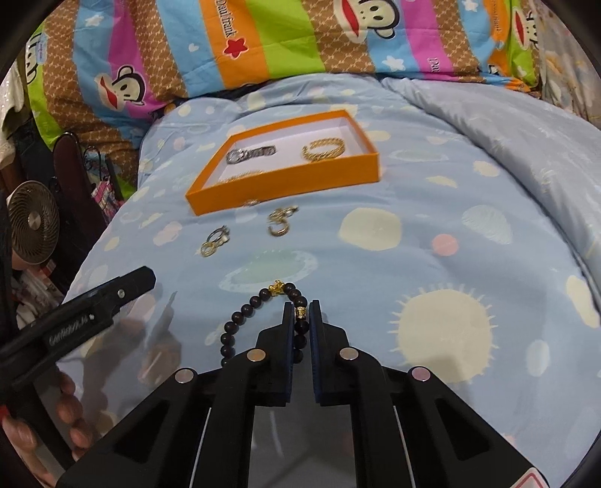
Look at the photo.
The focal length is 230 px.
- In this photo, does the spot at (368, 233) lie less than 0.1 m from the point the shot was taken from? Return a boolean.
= False
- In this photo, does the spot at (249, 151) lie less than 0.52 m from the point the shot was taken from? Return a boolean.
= True
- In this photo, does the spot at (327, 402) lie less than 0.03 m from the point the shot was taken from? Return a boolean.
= False
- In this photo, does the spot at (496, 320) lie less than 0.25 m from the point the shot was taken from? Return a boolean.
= True
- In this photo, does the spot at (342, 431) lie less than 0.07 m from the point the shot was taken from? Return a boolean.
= False
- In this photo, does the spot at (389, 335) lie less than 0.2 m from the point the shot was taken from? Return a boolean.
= True
